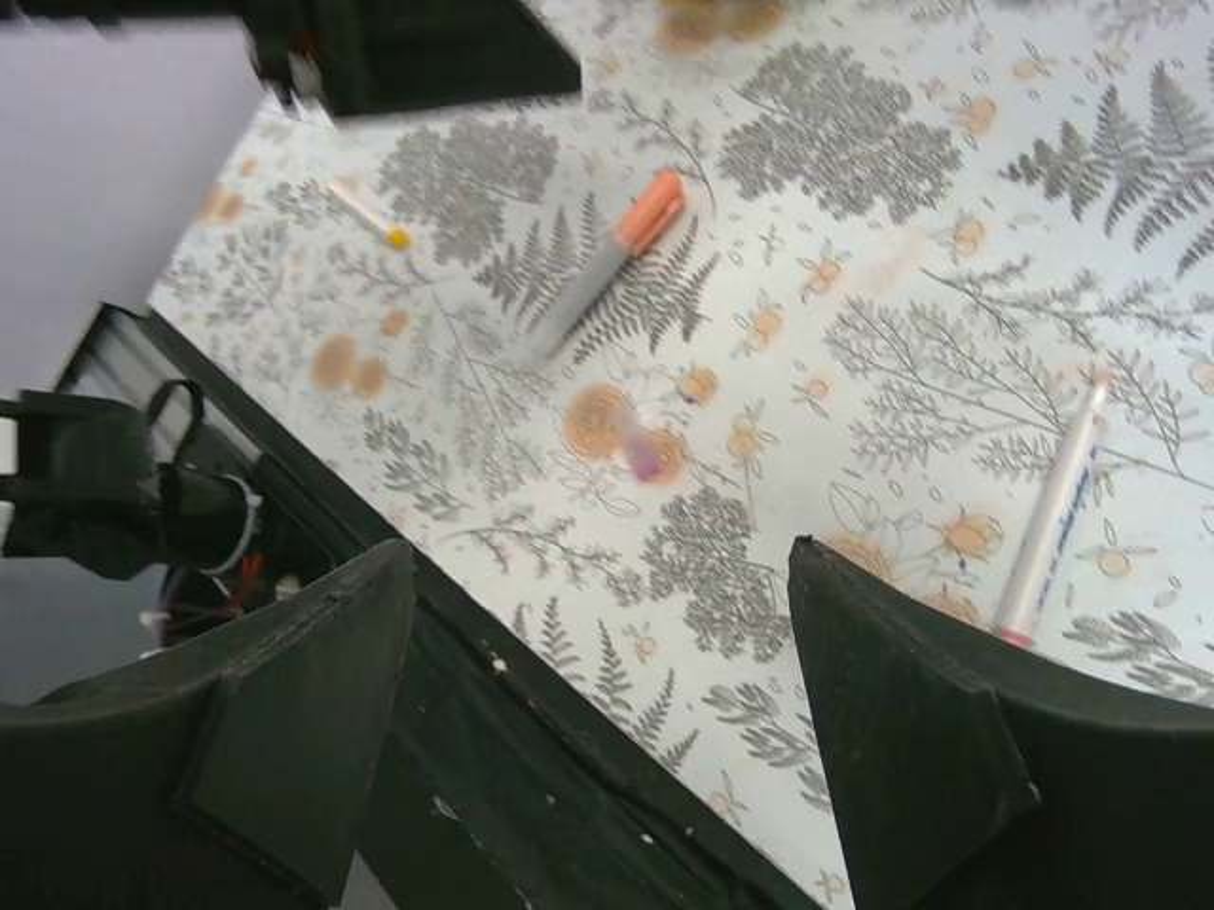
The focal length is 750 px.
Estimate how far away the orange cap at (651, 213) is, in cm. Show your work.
Actual size ≈ 4.3 cm
Edge pixels: (626, 245), (679, 179)
Size in pixels = √((679 − 626)² + (245 − 179)²) = 85 px
Distance = focal length × actual size / size in pixels = 750 × 4.3 / 85 = 37.9 cm
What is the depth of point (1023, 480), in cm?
28.7
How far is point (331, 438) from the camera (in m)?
0.479
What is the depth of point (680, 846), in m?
0.316
